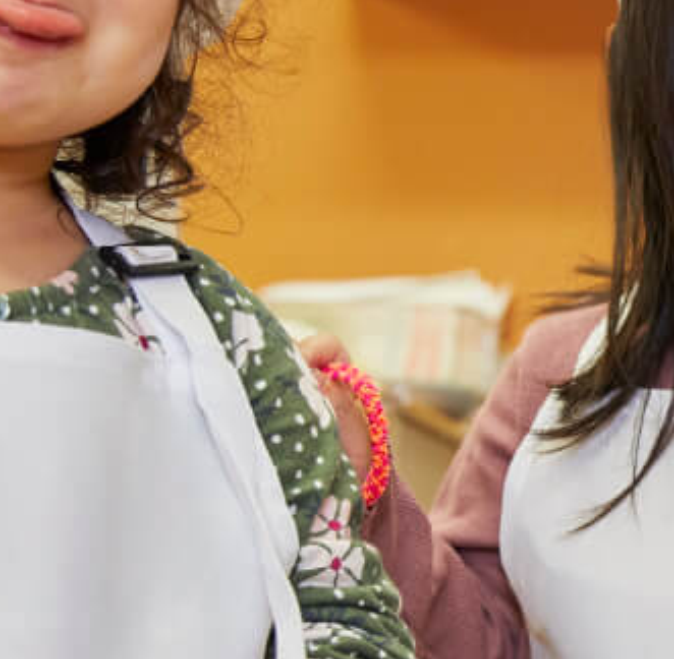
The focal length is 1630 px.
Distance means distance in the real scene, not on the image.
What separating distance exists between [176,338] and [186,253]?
6 centimetres

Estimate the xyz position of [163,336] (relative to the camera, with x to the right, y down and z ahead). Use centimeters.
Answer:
(-7, 0, 71)

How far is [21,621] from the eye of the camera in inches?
24.0

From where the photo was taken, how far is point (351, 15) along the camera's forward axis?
206 cm

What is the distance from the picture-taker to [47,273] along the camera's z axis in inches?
27.8

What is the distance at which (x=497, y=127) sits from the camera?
2.04 metres

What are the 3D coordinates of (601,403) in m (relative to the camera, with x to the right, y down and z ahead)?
(0.16, 0.04, 0.96)

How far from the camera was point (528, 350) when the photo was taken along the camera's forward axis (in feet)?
3.43

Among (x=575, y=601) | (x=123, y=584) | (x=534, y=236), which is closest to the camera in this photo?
(x=123, y=584)

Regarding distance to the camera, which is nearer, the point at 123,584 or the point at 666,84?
the point at 123,584

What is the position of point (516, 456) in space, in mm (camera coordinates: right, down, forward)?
(108, 77, 985)

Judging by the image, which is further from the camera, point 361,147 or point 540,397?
point 361,147

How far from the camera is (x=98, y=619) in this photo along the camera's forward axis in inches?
24.8

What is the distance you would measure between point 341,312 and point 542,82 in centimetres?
43

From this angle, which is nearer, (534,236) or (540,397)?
(540,397)

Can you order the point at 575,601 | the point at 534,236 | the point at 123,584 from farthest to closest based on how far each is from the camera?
the point at 534,236 > the point at 575,601 > the point at 123,584

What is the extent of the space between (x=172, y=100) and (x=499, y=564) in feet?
1.20

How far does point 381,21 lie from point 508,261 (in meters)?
0.34

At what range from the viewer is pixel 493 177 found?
204 centimetres

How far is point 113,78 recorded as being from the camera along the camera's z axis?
26.7 inches

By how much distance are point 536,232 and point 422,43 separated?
0.28 meters

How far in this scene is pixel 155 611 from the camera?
0.65m

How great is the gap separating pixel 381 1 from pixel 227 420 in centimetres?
145
